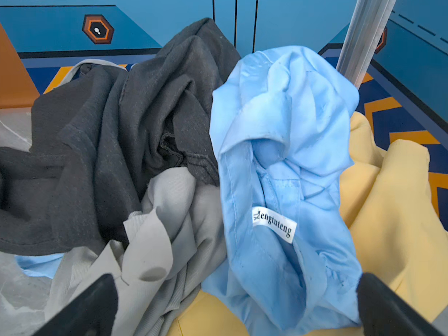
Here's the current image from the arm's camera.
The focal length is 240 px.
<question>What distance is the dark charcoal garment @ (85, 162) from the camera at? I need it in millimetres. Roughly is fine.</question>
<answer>172 millimetres</answer>
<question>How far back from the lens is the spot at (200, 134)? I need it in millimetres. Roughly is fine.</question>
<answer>210 millimetres</answer>
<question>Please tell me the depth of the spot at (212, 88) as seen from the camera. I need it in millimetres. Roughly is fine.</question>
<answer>232 millimetres</answer>
